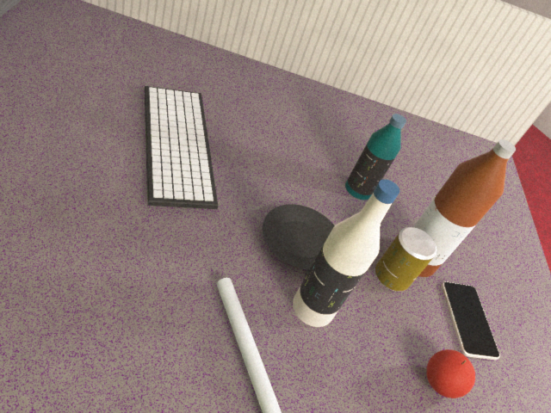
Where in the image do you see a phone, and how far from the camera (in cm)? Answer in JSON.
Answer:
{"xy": [470, 321], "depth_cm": 95.1}

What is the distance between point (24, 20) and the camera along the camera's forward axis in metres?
1.207

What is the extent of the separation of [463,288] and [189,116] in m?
0.677

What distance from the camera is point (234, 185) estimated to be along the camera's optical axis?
1029mm

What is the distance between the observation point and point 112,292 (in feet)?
2.583

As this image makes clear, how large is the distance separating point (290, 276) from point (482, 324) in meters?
0.379

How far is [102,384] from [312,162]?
661mm

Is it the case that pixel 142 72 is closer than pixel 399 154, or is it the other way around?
pixel 142 72

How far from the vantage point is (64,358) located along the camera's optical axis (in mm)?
698

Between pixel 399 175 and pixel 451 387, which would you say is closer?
pixel 451 387

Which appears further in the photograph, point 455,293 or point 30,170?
point 455,293

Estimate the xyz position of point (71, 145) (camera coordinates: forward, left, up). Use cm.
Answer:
(97.4, 39.2, 11.7)

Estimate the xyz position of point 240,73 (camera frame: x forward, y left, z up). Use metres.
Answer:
(1.322, 0.091, 0.348)

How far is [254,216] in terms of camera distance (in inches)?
38.81

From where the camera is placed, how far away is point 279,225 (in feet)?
3.214

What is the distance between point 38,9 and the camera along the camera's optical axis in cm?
125.3

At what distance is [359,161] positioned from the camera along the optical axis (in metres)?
1.074

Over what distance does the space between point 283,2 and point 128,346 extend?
0.926 meters
